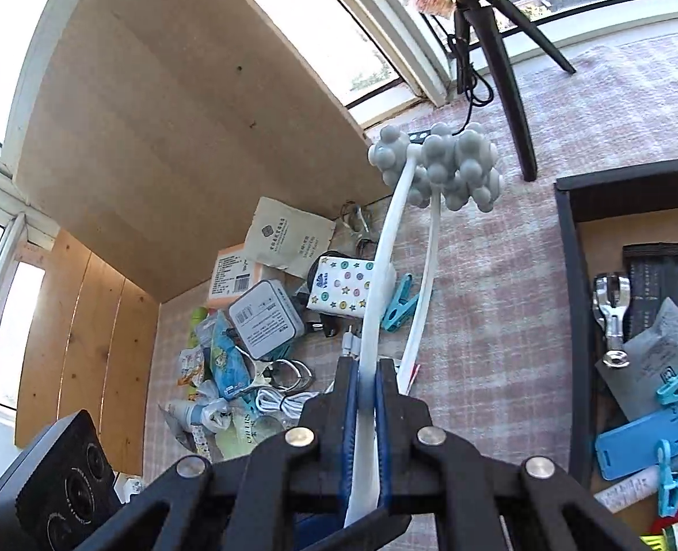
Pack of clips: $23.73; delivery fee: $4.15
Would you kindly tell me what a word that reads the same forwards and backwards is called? A palindrome
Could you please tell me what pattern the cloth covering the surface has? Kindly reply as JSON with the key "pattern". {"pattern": "plaid"}
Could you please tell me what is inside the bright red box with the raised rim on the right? The box on the right actually has a black rim rather than a red one, and it holds a metal tool, a grey packet and some blue items, among other things.
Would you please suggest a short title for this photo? Gripper above a cluttered corner
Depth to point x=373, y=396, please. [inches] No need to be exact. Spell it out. four inches
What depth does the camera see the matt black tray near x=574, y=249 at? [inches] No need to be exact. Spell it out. eight inches
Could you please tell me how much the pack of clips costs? $23.73
